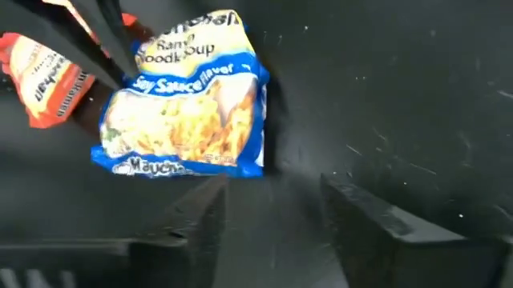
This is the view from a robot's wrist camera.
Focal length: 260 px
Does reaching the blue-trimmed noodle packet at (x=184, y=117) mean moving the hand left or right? That's left.
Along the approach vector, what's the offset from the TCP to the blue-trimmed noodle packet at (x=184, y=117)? Something like 5.1 cm.
